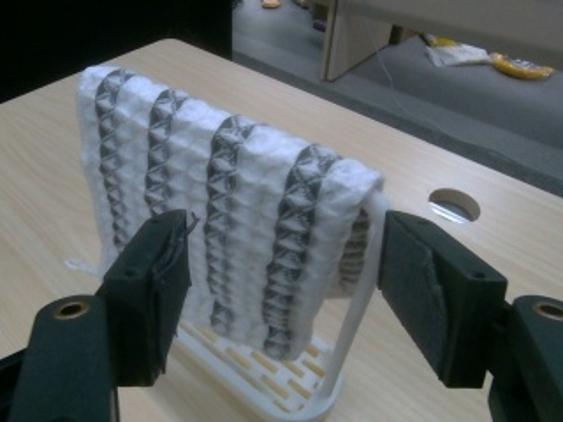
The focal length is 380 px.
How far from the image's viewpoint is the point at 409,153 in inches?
18.20

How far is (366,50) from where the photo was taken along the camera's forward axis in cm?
197.0

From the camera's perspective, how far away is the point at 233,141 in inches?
5.48

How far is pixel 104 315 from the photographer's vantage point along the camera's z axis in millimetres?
62

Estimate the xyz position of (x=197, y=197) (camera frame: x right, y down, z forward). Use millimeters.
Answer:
(-36, -6, 160)

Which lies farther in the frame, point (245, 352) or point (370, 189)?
point (245, 352)

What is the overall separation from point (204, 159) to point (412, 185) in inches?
12.75

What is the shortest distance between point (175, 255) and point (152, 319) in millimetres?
15

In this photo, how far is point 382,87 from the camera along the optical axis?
184.6 cm

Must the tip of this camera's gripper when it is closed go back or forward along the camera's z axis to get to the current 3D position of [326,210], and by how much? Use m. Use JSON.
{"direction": "forward", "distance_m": 0.018}

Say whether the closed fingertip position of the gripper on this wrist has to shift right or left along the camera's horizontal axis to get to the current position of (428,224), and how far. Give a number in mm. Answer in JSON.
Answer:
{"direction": "right", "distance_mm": 35}

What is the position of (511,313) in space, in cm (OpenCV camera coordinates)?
(4.0, 1.8, 7.0)

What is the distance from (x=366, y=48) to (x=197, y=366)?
1.990 m

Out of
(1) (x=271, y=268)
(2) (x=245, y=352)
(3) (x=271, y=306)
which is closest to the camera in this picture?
(1) (x=271, y=268)

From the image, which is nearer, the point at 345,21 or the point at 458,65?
the point at 345,21

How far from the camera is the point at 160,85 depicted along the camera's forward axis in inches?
6.31

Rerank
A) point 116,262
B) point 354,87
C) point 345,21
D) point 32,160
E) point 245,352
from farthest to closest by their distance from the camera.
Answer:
point 354,87, point 345,21, point 32,160, point 245,352, point 116,262

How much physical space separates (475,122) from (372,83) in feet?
1.608

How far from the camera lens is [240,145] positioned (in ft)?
0.453

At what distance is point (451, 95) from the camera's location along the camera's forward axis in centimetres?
182.0

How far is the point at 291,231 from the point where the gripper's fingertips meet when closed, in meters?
0.030

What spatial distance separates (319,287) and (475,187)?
1.109ft

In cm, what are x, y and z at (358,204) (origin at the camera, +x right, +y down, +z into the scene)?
(2.4, -0.2, 12.7)

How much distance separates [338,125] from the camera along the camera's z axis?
0.496m

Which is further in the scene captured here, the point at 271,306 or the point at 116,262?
the point at 271,306

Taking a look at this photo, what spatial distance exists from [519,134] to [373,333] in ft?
5.419

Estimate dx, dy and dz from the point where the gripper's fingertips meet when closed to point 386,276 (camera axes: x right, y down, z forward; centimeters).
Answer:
(2.8, 1.1, -0.8)
